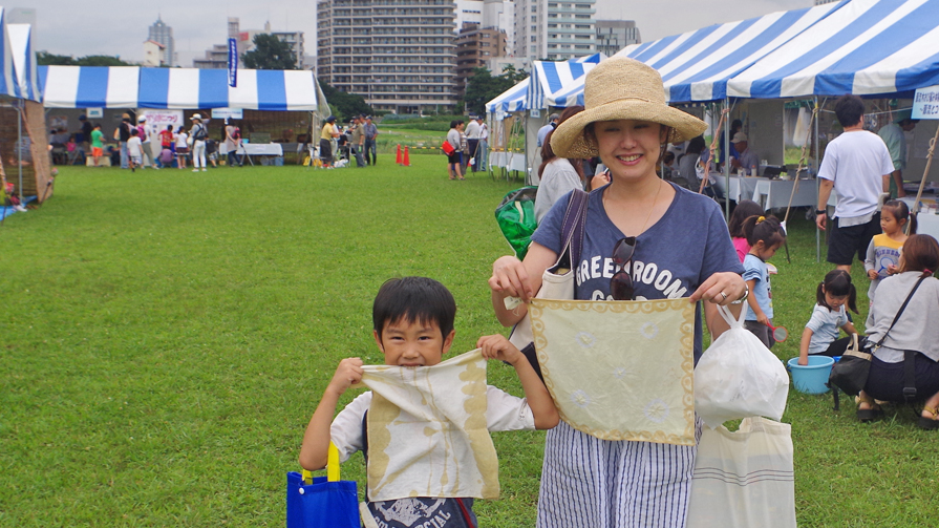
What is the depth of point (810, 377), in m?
5.625
